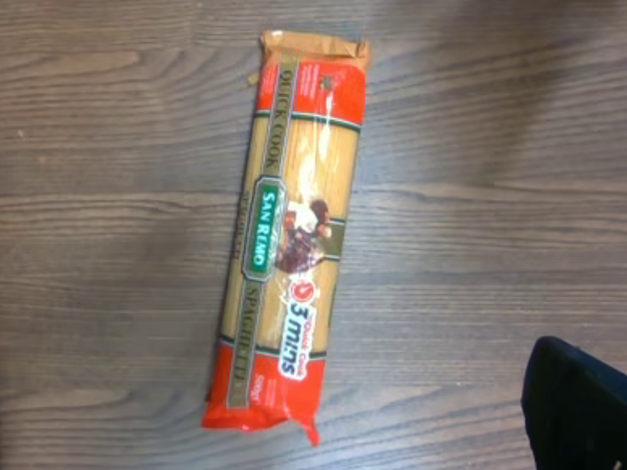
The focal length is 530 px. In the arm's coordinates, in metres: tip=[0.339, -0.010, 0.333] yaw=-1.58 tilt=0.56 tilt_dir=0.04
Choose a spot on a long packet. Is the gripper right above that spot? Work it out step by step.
Long packet: pixel (291, 220)
Where the gripper would land: (248, 265)
Error right in the picture ~ 0.033 m
Error up in the picture ~ 0.035 m
Picture right, in the arm's axes = (cos(yaw), sin(yaw)) = (cos(-1.58), sin(-1.58)) = (-0.009, -1.000)
Picture up, in the arm's axes = (-sin(yaw), cos(yaw)) = (1.000, -0.009)
Move = error right * picture right + error up * picture up = 0.033 * (-0.009, -1.000) + 0.035 * (1.000, -0.009) = (0.035, -0.033) m
New position = tip + move = (0.339, -0.010) + (0.035, -0.033) = (0.374, -0.043) m
Length of the move = sqrt(0.035**2 + (-0.033)**2) = 0.048 m
Lined up (within 0.02 m)? 0.048 >= 0.02, so no
